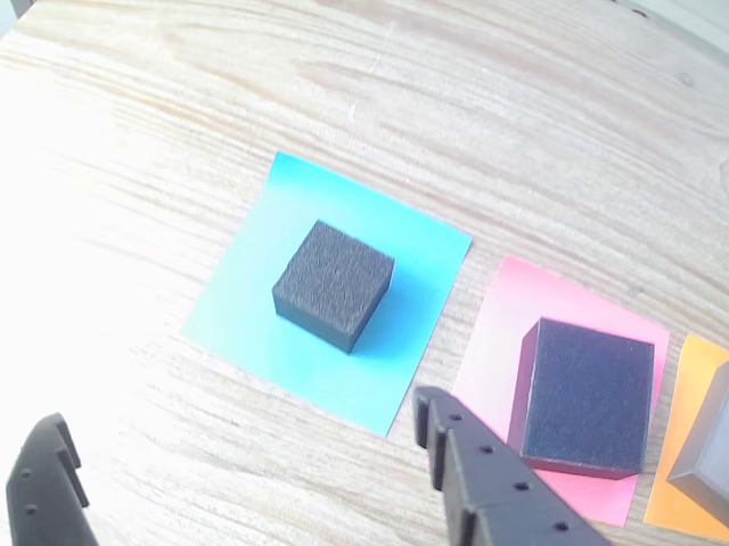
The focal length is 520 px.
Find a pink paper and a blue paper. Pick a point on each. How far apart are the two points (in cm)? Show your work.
Pink paper: at (525, 295), depth ≈ 33.0 cm
Blue paper: at (360, 386), depth ≈ 30.3 cm
Difference in the image plane ≈ 12.1 cm
Depth difference = 33.0 - 30.3 = 2.7 cm
Straight-line distance = √(difference in the image plane² + depth difference²) = √(12.1² + 2.7²) = 12.4 cm
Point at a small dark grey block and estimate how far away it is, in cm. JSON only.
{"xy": [335, 262], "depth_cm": 29.9}
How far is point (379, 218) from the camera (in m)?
0.349
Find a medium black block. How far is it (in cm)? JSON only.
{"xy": [604, 374], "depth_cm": 27.4}
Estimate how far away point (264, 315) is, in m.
0.319
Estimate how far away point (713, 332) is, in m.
0.317
